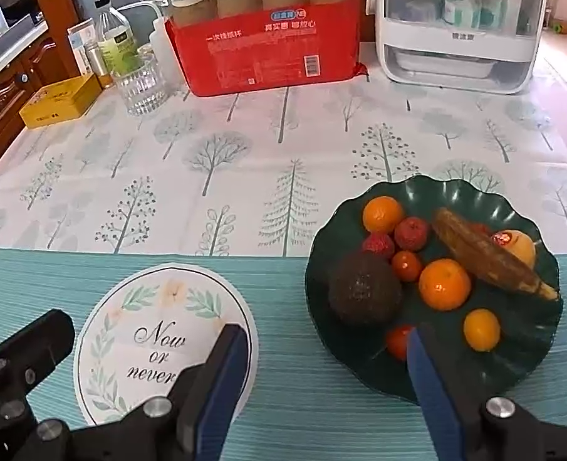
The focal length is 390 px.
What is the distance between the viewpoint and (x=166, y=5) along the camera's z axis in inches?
18.82

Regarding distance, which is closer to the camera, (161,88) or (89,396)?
(89,396)

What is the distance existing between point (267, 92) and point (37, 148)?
470mm

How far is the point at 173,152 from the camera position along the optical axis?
536 mm

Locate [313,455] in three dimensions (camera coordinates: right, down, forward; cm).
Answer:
(2.0, 17.9, 26.6)

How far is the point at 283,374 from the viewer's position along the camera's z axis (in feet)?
1.03

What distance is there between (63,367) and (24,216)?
29.6cm

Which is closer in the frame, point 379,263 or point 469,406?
point 469,406

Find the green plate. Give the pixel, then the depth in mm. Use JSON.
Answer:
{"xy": [520, 366], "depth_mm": 254}

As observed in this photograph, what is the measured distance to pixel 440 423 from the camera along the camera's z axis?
3.08 inches

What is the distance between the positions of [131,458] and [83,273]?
1.384 ft

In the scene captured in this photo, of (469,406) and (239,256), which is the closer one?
(469,406)

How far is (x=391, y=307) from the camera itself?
29.3cm

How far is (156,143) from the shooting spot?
1.835 feet

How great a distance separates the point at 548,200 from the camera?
37.6 centimetres

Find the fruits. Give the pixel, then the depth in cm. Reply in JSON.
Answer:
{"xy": [443, 283], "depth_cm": 29.6}

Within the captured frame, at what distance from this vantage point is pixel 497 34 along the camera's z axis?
0.43m

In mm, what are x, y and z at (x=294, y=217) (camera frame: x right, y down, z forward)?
(12, -14, 422)

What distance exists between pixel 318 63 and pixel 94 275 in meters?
0.44
